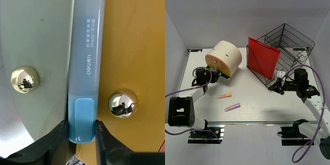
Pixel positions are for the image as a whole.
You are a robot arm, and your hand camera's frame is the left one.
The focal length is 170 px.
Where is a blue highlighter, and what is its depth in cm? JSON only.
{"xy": [84, 82], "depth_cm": 12.2}
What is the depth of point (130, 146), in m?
0.158
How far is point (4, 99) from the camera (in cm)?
20.1
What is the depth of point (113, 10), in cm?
10.7
